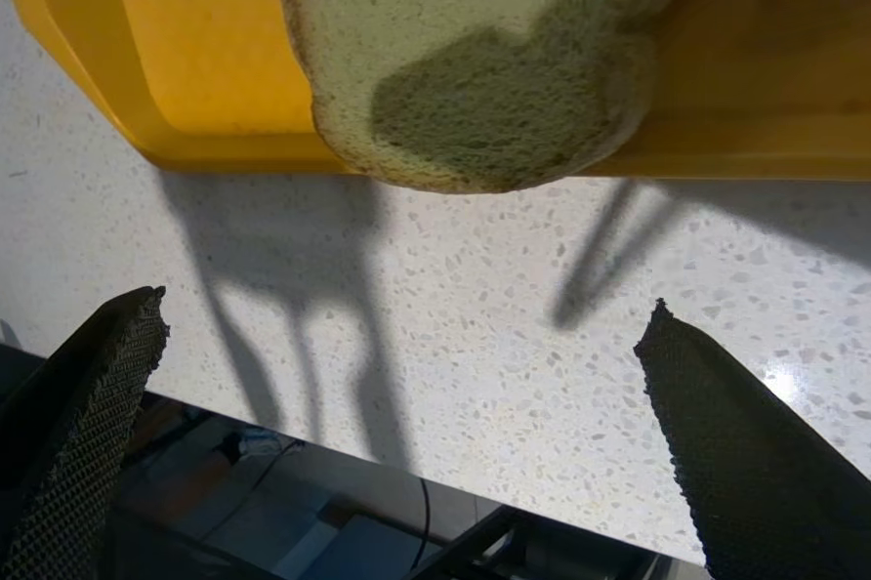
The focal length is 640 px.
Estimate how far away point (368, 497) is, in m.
1.696
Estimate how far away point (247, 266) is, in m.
0.293
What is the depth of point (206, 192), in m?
0.285
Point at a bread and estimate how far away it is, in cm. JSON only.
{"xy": [480, 94], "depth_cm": 14.7}
